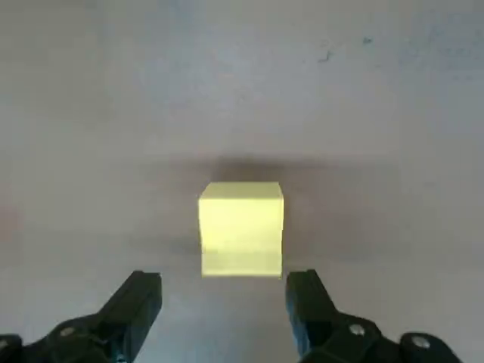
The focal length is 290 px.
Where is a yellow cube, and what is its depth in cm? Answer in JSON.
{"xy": [240, 235], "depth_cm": 21.1}
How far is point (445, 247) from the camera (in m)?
0.27
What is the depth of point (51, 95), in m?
0.25
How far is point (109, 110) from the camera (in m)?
0.26
